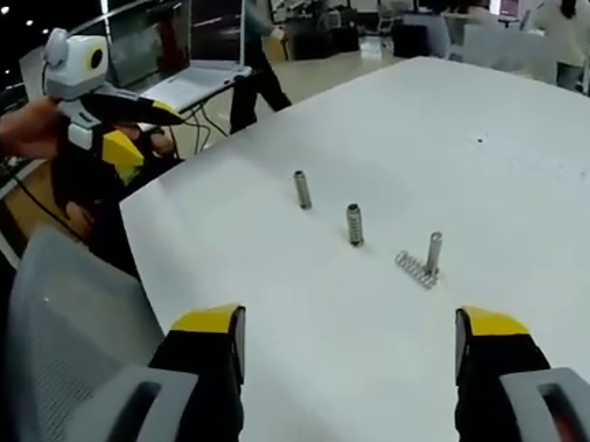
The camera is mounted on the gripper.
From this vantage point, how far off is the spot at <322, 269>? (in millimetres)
That's 327 mm.
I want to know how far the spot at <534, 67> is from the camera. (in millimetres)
The depth is 770 mm.
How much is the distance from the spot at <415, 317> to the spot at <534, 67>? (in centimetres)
Roughly 125.0 cm.
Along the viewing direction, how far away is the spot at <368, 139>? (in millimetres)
Around 524 mm.
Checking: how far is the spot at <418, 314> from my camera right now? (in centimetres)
It's about 25.6 cm away.
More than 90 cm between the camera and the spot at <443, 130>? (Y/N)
N
